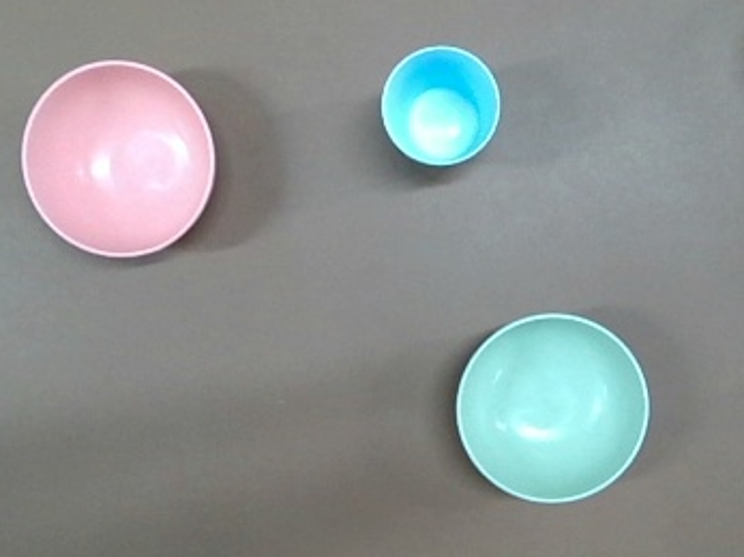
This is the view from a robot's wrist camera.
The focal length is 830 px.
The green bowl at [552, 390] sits 63.7 centimeters from the camera.
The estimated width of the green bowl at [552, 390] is 14.0 centimeters.
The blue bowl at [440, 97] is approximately 8.1 centimeters in width.
